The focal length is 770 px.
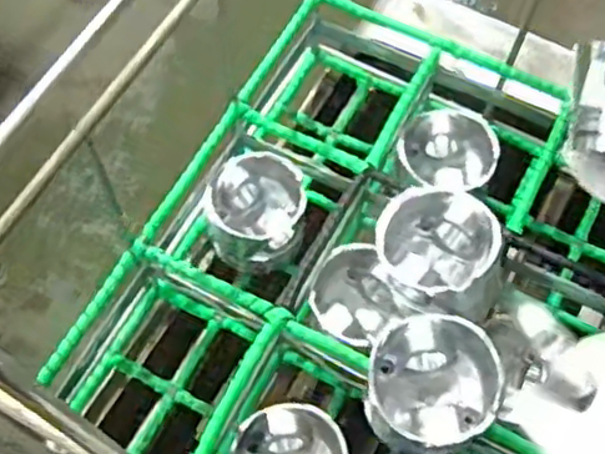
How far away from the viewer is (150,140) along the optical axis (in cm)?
160.3

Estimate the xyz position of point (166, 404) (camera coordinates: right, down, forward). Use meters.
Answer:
(-0.120, 0.156, 0.677)

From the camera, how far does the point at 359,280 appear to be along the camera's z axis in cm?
68.2

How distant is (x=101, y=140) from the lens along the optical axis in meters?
1.556

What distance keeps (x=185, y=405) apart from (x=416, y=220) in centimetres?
26.1

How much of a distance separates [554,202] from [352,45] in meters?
0.271

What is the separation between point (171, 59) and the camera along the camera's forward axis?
1.562 metres

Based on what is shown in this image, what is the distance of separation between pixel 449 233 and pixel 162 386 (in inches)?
11.18

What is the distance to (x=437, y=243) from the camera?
2.023ft

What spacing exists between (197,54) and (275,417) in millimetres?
1115

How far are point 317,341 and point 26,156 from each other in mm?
1088

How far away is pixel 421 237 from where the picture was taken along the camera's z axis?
61.9cm

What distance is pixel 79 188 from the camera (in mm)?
1542

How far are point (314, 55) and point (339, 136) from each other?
10.2 centimetres

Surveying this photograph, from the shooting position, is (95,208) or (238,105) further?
(95,208)

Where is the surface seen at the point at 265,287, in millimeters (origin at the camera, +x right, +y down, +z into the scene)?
(-35, 57, 727)

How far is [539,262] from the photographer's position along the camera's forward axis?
2.419 ft

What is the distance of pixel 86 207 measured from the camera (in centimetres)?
155.0

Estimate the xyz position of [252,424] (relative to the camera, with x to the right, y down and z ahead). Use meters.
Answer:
(-0.039, 0.152, 0.595)
